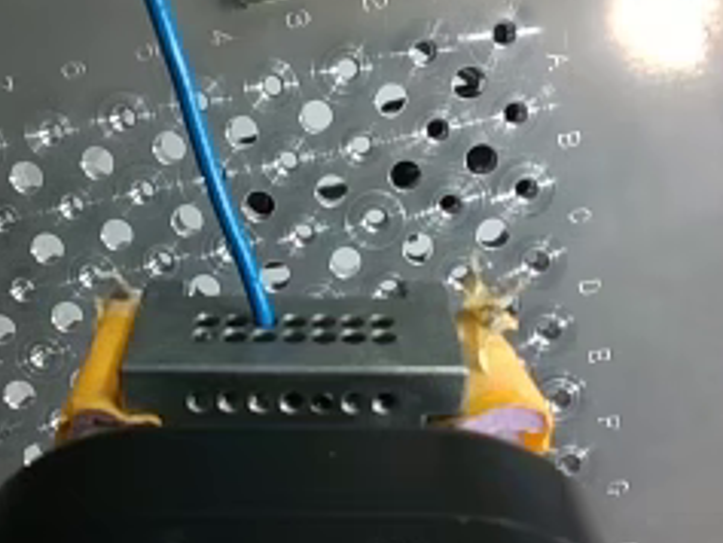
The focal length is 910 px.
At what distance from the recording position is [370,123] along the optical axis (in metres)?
0.242

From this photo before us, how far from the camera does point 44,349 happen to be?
25.6 cm

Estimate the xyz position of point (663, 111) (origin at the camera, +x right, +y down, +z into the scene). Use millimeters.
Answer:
(77, -41, 243)

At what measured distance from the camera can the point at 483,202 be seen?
24.8 cm

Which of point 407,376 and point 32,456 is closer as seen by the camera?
point 407,376

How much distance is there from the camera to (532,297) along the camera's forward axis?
0.255 meters

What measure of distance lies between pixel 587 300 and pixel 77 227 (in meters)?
0.141

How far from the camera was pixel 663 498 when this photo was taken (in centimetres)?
27.0

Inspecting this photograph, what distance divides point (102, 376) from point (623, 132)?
0.174 m

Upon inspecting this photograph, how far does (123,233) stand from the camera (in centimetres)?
24.8

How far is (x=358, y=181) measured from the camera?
0.807ft

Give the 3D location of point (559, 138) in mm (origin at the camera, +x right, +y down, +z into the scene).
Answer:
(52, -35, 245)

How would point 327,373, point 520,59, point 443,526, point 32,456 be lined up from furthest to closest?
point 32,456 > point 520,59 > point 327,373 > point 443,526

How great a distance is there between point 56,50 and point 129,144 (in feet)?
0.100

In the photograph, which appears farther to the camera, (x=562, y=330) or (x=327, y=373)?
(x=562, y=330)

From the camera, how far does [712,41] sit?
0.240m

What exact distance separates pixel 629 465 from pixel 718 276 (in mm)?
59

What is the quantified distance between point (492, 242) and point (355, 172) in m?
0.042

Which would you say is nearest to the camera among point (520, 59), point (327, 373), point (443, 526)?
point (443, 526)

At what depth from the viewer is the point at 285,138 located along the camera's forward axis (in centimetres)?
24.3

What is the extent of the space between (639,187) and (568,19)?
0.048m

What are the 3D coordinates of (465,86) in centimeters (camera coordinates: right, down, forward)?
(2.7, -4.8, 24.2)

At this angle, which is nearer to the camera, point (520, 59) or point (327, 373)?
point (327, 373)
